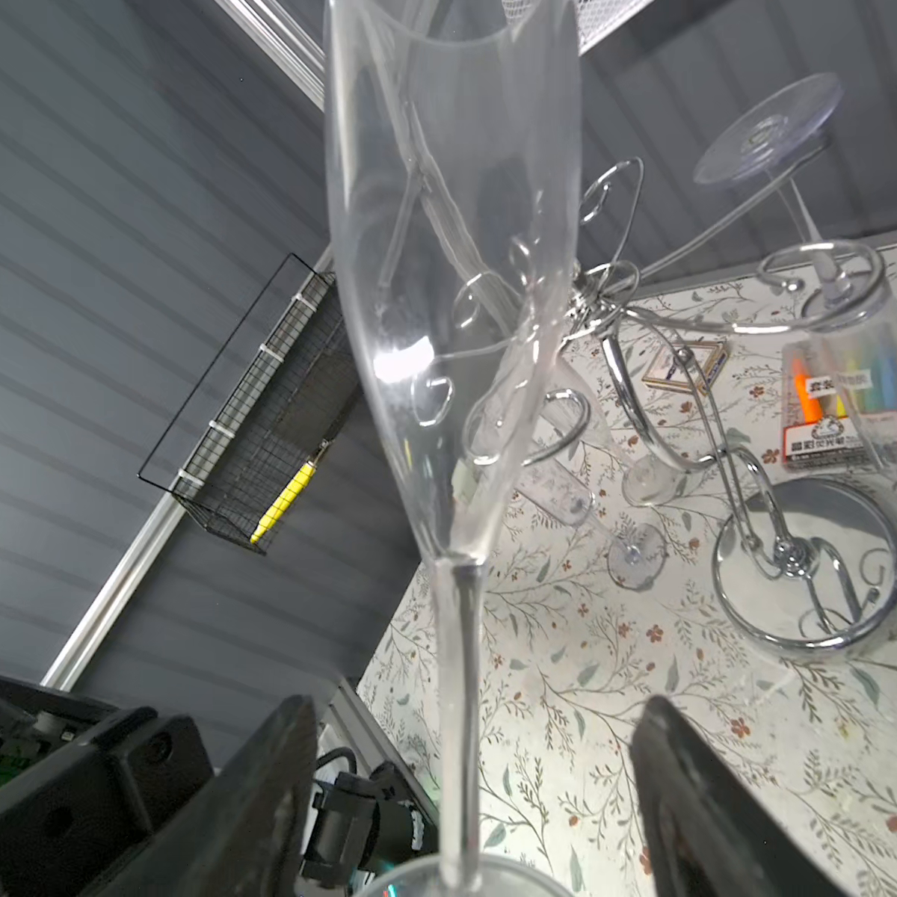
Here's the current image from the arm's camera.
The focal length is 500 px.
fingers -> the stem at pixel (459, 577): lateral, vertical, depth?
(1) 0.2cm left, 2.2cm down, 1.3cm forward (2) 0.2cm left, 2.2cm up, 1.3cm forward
2
